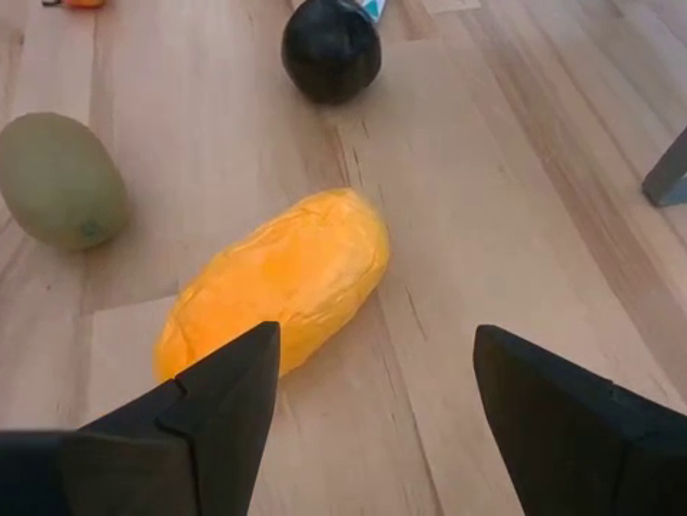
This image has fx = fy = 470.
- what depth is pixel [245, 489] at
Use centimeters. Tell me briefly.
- Depth: 8.1 cm.
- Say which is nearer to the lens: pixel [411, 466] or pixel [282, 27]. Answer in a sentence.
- Pixel [411, 466] is nearer the lens.
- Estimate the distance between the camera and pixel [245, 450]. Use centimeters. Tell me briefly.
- 8.0 cm, roughly.
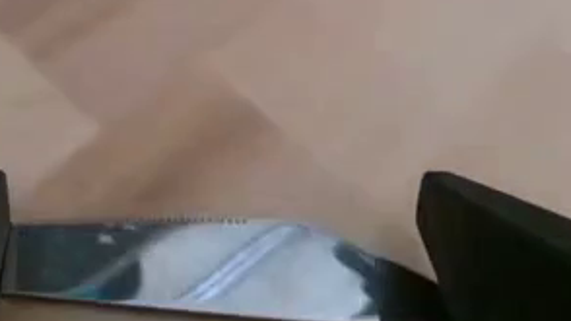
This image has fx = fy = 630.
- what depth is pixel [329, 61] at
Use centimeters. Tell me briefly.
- Depth: 13.9 cm.
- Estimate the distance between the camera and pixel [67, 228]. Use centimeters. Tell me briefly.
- 10.8 cm, roughly.
